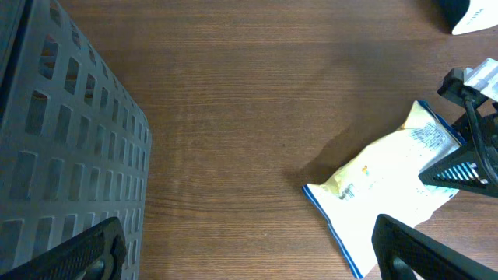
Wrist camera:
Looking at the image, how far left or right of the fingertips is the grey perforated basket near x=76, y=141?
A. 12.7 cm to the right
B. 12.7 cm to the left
B
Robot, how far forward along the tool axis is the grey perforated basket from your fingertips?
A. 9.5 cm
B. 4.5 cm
A
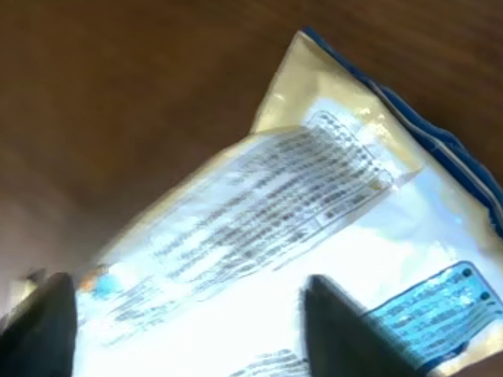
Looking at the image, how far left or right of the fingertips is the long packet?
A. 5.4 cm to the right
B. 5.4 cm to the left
A
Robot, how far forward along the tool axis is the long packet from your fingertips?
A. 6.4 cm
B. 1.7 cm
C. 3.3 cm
A
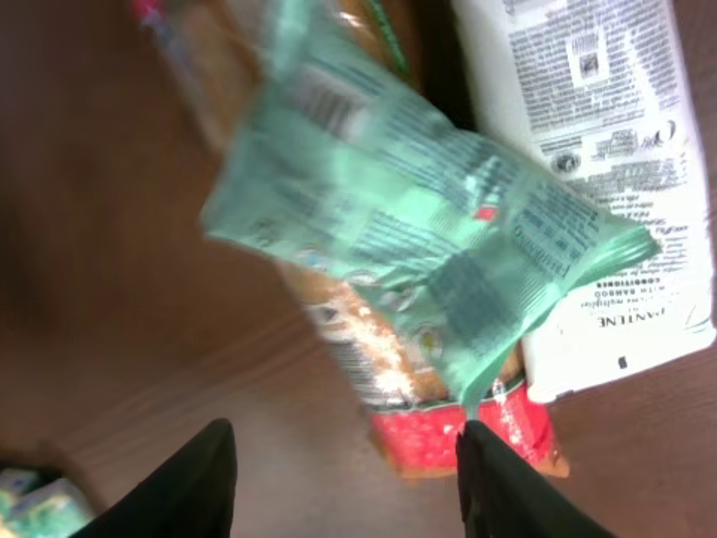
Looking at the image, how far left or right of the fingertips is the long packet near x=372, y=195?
0.8 cm to the right
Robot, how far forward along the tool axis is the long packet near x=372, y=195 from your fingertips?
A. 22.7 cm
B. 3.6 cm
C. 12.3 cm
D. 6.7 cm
D
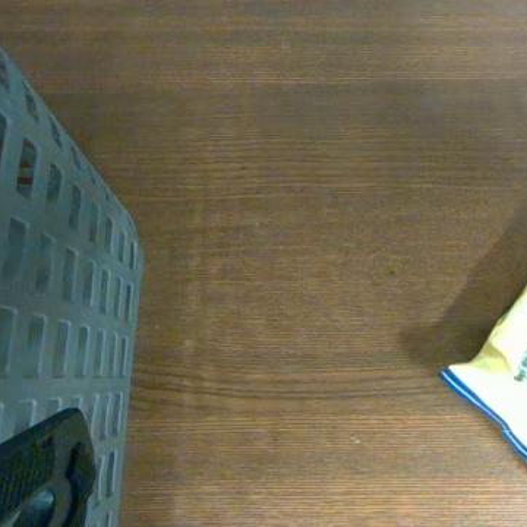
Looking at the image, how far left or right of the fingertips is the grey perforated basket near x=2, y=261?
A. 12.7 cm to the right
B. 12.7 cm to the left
B
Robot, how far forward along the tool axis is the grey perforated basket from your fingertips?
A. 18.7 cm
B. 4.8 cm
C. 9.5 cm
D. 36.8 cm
C
